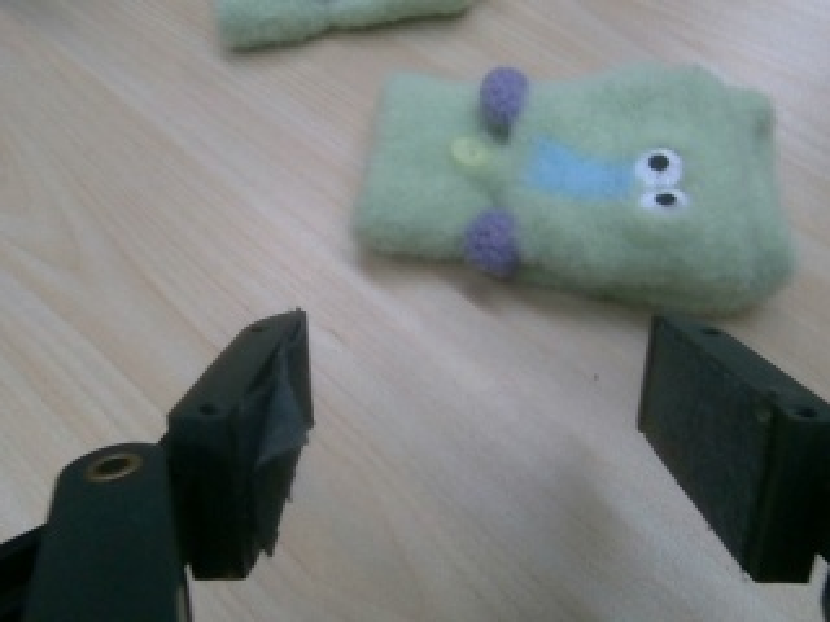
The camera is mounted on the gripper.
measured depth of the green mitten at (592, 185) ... 5.5 in
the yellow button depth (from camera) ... 6.0 in
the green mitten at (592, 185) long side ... 4.1 in
